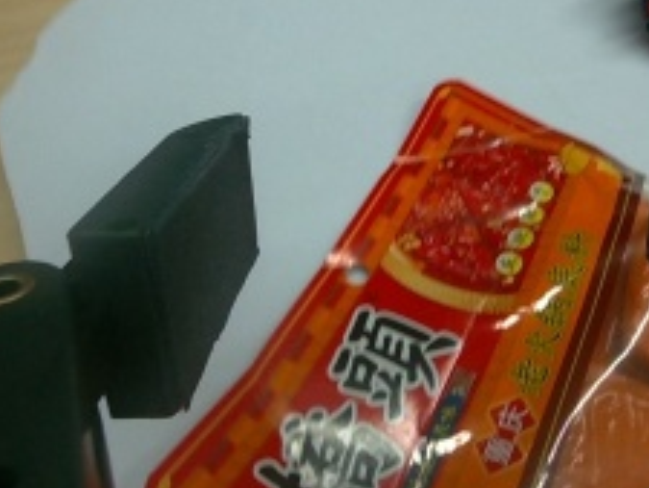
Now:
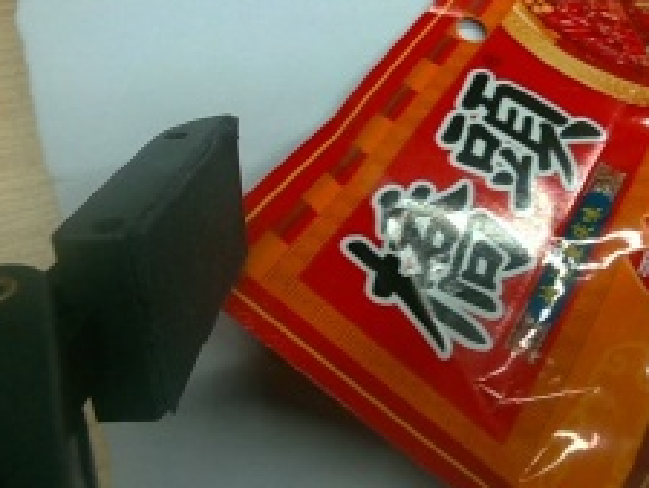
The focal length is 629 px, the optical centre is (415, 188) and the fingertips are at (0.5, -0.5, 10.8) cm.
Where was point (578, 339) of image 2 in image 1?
out of view
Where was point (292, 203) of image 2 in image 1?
[218, 441]
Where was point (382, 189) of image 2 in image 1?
[287, 418]
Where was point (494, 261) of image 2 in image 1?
[372, 465]
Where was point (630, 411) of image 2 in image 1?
out of view
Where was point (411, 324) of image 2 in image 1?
out of view
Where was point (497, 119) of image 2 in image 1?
[375, 347]
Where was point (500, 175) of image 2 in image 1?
[377, 393]
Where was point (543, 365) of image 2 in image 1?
out of view
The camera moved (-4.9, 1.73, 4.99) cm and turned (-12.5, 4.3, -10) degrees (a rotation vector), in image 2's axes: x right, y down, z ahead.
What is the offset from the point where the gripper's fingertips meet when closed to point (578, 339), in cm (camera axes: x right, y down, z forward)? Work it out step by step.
Match in image 1: out of view, so can't triangulate
Depth ≈ 12.0 cm
Right of the camera = (x - centre x) × depth / focal length = (578 - 415) × 12.0 / 629 = 3.1 cm
Down from the camera = (y - centre y) × depth / focal length = (339 - 188) × 12.0 / 629 = 2.9 cm
Offset = (right, down, depth) - fingertips = (3.1, 2.9, 12.0) - (0.5, -0.5, 10.8) = (2.6, 3.4, 1.2) cm
Between the fingers? no
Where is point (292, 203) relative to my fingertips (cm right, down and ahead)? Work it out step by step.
Match in image 1: (218, 441)
Lens distortion: small
With the camera's turn undone = (218, 441) rotated by (12.5, -4.3, 10) degrees = (149, 258)
Shift in x = 149 - 292 = -143 px
Pixels from centre = 149 - 415 = -266 px
Depth = (focal length × move right - pixels from centre × move ahead) / shift = (629 × (-4.9) - (-266) × 4.99) / (-143) = (-3082.1 - (-1327.34)) / (-143) = -1754.76 / (-143) = 12.3 cm
Right of the camera = (x - centre x) × depth / focal length = (292 - 415) × 12.3 / 629 = -2.4 cm
Down from the camera = (y - centre y) × depth / focal length = (203 - 188) × 12.3 / 629 = 0.3 cm
Offset = (right, down, depth) - fingertips = (-2.4, 0.3, 12.3) - (0.5, -0.5, 10.8) = (-2.9, 0.8, 1.5) cm
Between the fingers? maybe
